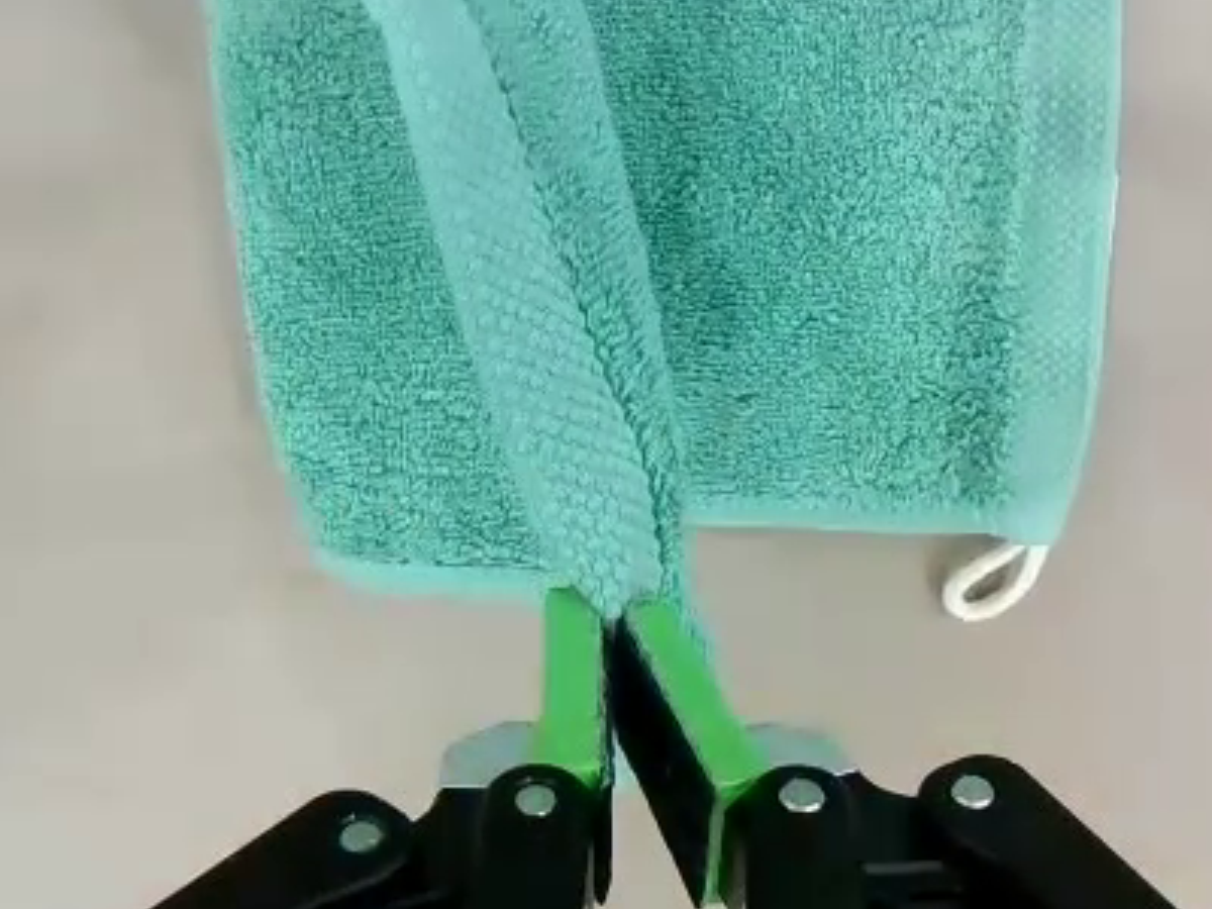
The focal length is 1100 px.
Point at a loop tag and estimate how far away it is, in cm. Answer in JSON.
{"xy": [986, 577], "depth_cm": 26.2}
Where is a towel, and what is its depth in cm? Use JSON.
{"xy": [837, 89], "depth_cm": 22.1}
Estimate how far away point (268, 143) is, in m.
0.220
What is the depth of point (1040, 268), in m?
0.223
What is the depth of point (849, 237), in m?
0.232
